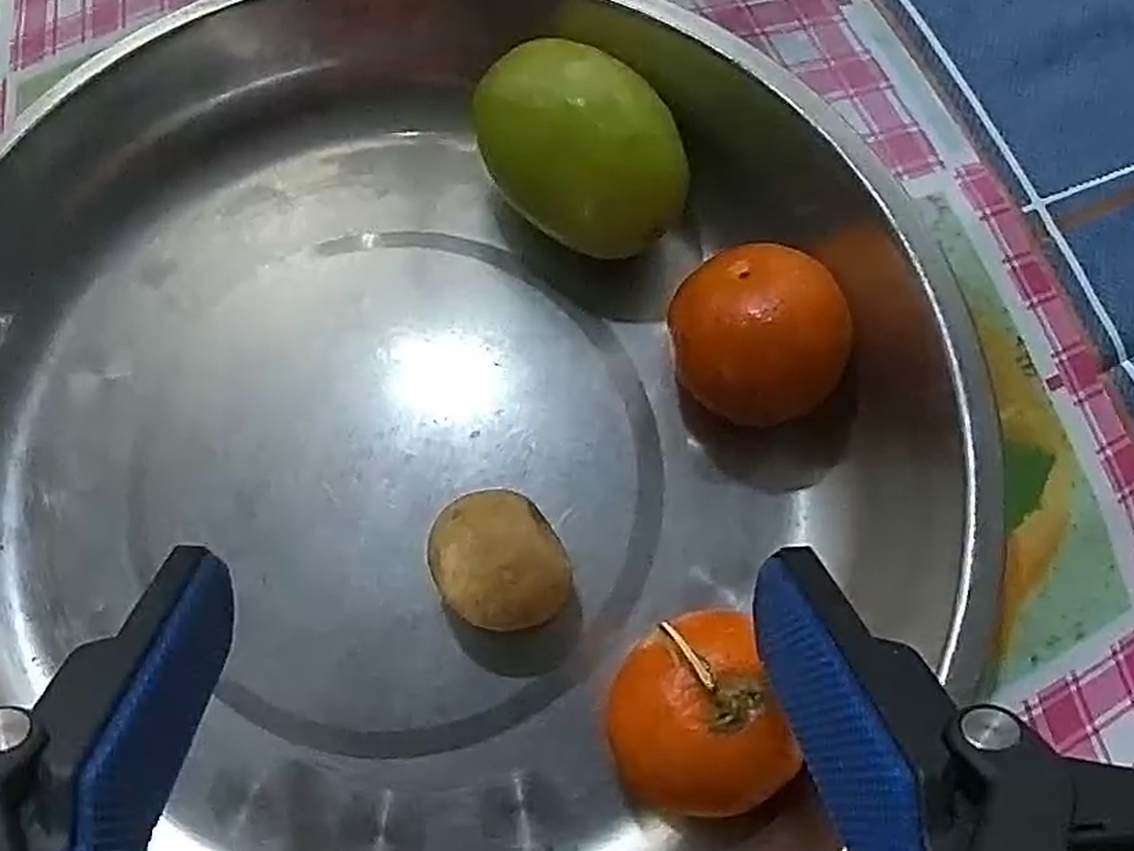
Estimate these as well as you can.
**Question:** Sliding the stemmed orange seen at (x=700, y=706) straight sideways in the image until it meets the small brown fruit seen at (x=502, y=559), which direction would it travel: left or right?
(A) left
(B) right
**Answer:** A

**Question:** In a mirror-image copy of this photo, is the small brown fruit seen at (x=502, y=559) to the left or right of the stemmed orange seen at (x=700, y=706)?
(A) right
(B) left
**Answer:** A

